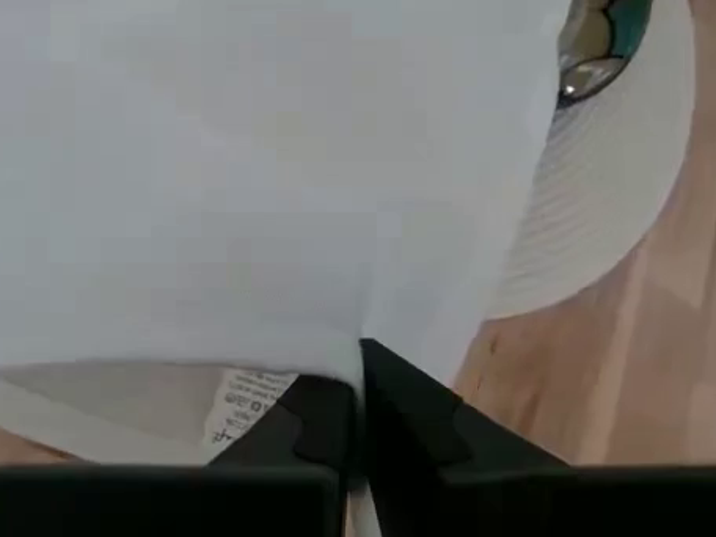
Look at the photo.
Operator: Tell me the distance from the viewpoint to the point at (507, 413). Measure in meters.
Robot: 0.224m
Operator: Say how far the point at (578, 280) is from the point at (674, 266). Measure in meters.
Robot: 0.075m
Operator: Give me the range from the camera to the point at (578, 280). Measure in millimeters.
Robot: 255mm
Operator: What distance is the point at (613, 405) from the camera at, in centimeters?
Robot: 25.3cm
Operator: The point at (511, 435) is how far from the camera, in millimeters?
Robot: 66mm
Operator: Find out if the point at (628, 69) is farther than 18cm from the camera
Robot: Yes
